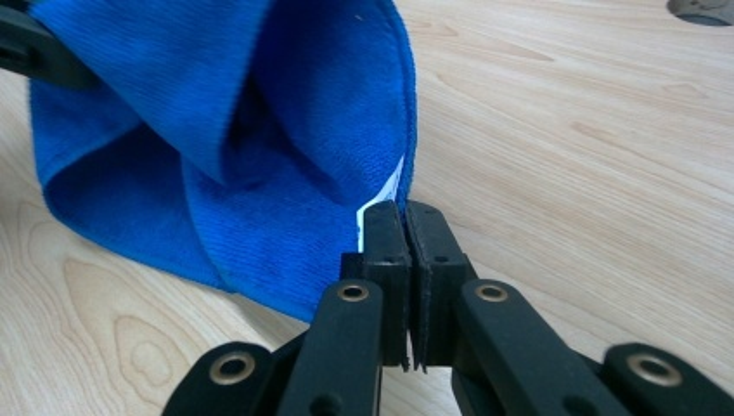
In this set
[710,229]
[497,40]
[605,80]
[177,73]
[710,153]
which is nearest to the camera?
[177,73]

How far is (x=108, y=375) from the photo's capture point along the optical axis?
159mm

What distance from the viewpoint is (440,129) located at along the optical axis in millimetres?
222

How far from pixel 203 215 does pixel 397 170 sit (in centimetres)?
9.7

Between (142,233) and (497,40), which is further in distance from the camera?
(497,40)

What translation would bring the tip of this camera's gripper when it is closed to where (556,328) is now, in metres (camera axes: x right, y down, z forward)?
(0.065, 0.041, 0.033)

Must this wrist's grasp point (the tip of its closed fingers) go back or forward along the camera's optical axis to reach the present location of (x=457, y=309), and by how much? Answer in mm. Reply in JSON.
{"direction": "back", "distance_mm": 42}

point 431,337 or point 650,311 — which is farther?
point 650,311

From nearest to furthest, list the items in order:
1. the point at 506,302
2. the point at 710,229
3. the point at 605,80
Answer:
the point at 506,302
the point at 710,229
the point at 605,80

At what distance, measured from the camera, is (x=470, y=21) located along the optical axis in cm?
28.8

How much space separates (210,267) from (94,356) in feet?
0.20

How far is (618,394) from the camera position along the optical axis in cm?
5.3

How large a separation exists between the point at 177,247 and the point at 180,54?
0.10m

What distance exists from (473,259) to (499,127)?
8.8 cm

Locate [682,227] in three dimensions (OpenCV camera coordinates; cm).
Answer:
(13.9, 0.9, 16.4)

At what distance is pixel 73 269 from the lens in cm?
19.6

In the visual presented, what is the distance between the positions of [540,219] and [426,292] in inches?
4.88

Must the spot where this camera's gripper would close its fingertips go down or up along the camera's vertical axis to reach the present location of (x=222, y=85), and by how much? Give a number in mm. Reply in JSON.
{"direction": "up", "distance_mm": 52}

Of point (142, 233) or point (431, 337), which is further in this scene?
point (142, 233)

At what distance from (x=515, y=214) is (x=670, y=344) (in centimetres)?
7.5

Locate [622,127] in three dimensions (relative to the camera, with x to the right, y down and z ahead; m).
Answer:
(0.139, -0.044, 0.203)

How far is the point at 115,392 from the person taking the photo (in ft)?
0.51

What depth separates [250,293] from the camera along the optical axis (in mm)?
155

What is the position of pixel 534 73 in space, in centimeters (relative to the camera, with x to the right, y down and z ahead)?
(10.8, -8.6, 24.1)

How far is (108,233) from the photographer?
19.6 centimetres

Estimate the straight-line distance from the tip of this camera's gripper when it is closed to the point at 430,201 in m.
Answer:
0.08

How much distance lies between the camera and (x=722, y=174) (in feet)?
0.58
